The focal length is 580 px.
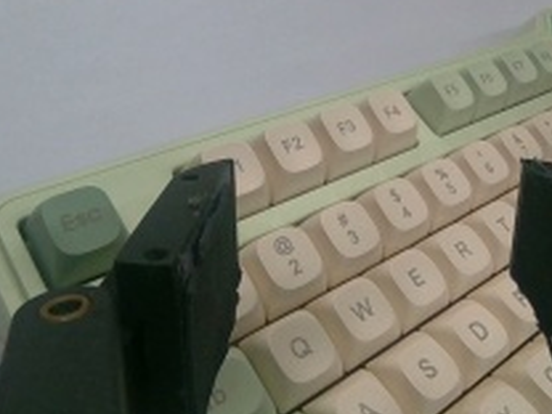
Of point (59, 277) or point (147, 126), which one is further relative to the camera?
point (147, 126)

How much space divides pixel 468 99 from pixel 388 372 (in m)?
0.100

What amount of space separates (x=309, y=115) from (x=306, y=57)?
0.268 feet

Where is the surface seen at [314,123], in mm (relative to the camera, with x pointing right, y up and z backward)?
(11, 23, -161)

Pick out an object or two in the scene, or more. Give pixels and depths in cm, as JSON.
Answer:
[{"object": "letter keys", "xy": [394, 317], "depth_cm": 13.5}]

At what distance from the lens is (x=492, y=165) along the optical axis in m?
0.171

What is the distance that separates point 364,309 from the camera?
0.439ft

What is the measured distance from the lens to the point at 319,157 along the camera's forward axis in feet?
0.501

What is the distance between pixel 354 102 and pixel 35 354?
13.4 cm

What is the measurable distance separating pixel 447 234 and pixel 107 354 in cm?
11.1

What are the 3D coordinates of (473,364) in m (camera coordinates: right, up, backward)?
(0.047, -0.037, -0.133)

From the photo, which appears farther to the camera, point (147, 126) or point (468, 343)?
point (147, 126)

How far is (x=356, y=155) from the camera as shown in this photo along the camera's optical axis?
16.0cm

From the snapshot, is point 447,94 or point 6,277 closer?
point 6,277

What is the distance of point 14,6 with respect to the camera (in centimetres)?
22.0

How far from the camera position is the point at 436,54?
0.268 m

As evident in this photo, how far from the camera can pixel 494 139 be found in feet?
0.590

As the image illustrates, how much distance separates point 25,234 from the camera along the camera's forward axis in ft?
0.425
